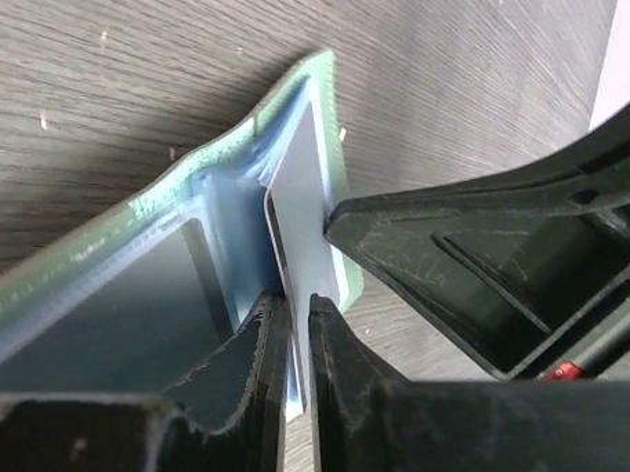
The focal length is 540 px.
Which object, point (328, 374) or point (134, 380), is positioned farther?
point (134, 380)

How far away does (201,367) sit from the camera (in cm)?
9.2

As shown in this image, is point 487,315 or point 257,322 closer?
point 257,322

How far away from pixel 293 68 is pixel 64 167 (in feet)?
0.262

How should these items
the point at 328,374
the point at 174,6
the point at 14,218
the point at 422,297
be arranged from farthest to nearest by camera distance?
1. the point at 422,297
2. the point at 174,6
3. the point at 14,218
4. the point at 328,374

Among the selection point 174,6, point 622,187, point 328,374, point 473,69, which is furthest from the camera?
point 473,69

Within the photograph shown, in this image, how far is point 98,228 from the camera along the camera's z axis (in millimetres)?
124

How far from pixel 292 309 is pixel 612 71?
0.626 meters

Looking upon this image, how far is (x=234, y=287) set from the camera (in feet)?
0.512

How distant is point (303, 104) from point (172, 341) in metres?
0.082

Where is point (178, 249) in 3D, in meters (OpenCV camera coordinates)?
(-0.035, 0.003, 0.141)

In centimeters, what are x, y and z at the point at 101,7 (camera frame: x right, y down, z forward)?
(-4.6, -4.9, 11.6)

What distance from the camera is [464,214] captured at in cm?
17.1

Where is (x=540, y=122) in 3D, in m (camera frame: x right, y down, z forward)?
(0.180, -0.091, 0.434)

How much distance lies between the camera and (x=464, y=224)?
0.568 ft

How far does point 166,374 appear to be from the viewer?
0.477 feet

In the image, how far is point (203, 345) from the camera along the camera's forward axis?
6.04 inches

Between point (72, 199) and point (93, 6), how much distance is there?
0.041m

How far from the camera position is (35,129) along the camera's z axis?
0.109 m

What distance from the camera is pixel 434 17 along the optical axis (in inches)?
9.67

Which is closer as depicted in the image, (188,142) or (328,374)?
(328,374)

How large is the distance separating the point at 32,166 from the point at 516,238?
0.139 m

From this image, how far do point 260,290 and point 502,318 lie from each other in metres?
0.087
